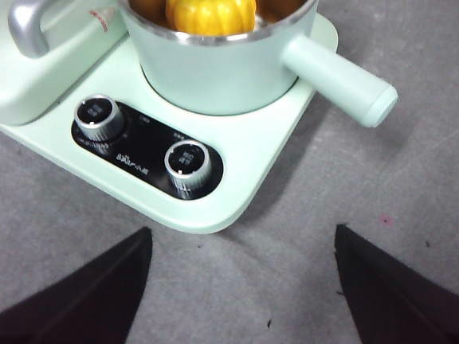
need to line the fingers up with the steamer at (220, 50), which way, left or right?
Left.
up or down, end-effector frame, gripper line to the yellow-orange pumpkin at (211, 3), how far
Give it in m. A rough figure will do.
Approximately 0.08 m up.
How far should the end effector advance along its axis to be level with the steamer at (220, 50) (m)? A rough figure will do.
0.14 m from the fingertips.
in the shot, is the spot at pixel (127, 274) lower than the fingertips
Yes.
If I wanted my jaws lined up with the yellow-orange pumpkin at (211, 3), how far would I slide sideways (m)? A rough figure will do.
I'd say 0.03 m left.
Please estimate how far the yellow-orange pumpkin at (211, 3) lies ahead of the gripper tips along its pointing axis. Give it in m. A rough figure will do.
Estimated 0.22 m.
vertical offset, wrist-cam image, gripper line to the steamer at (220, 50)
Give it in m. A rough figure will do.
Approximately 0.05 m up.
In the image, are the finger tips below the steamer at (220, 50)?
Yes.
